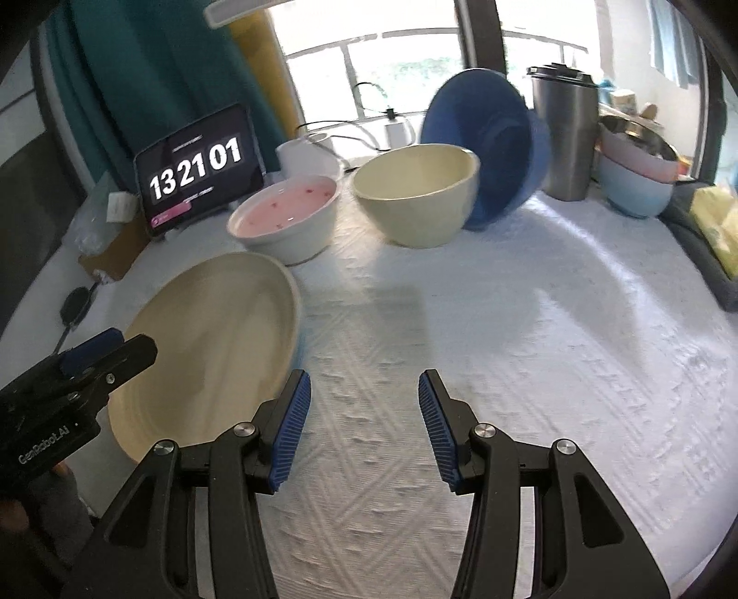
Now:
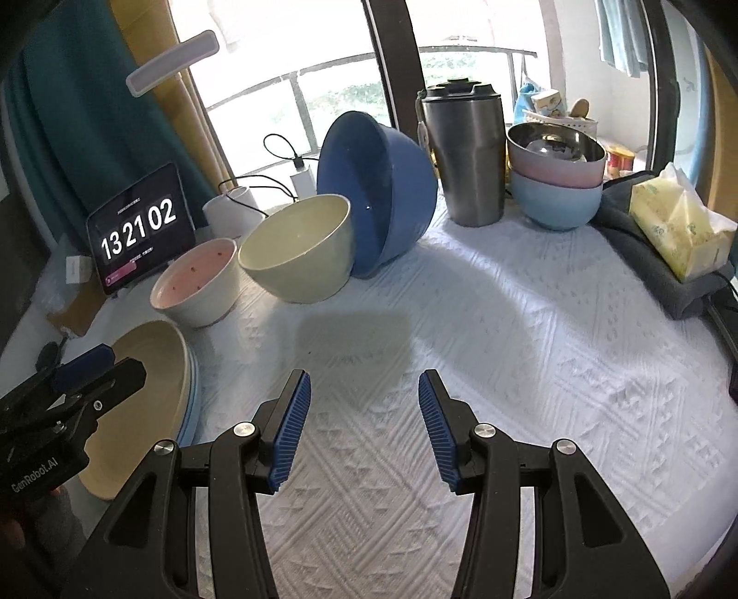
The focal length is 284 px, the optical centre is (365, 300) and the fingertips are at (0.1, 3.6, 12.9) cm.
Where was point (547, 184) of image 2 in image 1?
[636, 173]
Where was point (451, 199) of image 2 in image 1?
[548, 171]
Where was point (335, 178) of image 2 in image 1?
[442, 132]
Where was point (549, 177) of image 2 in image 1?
[637, 167]
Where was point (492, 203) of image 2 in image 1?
[583, 182]
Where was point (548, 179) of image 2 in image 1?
[636, 168]
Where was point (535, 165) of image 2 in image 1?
[626, 155]
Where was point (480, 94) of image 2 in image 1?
[584, 82]
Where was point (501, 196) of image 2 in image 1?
[589, 177]
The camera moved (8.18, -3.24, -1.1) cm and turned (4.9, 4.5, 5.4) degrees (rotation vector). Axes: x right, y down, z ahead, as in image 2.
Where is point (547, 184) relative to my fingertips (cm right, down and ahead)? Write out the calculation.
Match in image 1: (636, 173)
Lens distortion: too large to triangulate
Estimated depth ~ 21.8 cm
Right of the camera ~ 17.8 cm
Down from the camera ~ -11.4 cm
From the fingertips = (right, down, depth) - fingertips = (17.8, -11.4, 21.8) - (0.1, 3.6, 12.9) = (17.7, -15.0, 8.9) cm
Is that point where the fingertips would close? no
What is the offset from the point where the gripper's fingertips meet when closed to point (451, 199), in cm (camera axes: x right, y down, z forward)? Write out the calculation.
Match in image 1: (548, 171)
Lens distortion: too large to triangulate
Estimated depth ~ 30.4 cm
Right of the camera ~ 10.0 cm
Down from the camera ~ -11.8 cm
From the fingertips = (right, down, depth) - fingertips = (10.0, -11.8, 30.4) - (0.1, 3.6, 12.9) = (9.9, -15.4, 17.5) cm
Is that point where the fingertips would close? no
